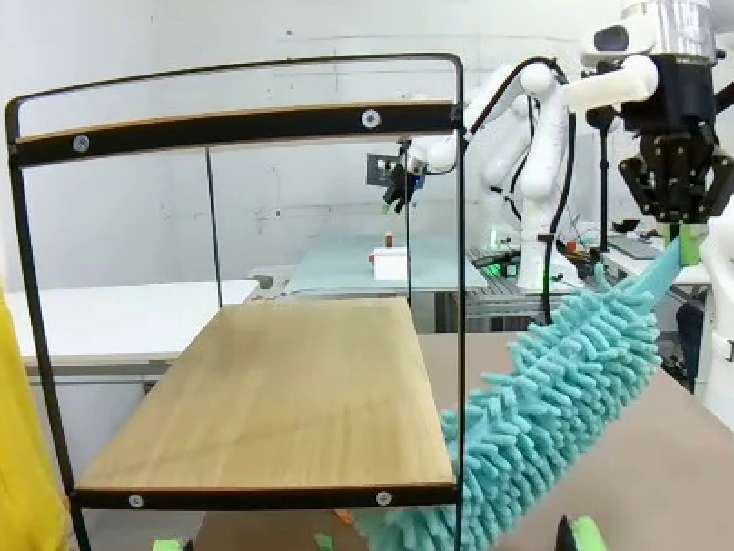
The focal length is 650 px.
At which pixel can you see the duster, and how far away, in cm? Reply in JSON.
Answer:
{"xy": [542, 419], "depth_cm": 41.3}

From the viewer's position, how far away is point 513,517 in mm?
402

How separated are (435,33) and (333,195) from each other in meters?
1.066

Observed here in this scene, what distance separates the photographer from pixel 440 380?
0.889 meters

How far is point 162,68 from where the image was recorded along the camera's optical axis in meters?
3.401

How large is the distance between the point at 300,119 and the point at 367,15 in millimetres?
3438

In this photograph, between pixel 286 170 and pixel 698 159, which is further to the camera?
pixel 286 170

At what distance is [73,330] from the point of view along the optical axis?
126.5 cm

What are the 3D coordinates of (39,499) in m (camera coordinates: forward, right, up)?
(0.538, -0.311, -0.204)

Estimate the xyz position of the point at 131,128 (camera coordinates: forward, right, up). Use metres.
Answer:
(0.279, -0.105, 0.069)

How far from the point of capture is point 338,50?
11.343ft

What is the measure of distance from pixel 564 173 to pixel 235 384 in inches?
67.68

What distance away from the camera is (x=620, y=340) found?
1.423ft

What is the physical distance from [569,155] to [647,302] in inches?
63.11

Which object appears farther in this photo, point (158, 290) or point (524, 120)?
point (524, 120)

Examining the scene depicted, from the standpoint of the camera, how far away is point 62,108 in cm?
215.6

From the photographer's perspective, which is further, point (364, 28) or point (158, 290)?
point (364, 28)

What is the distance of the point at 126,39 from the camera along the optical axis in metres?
2.861
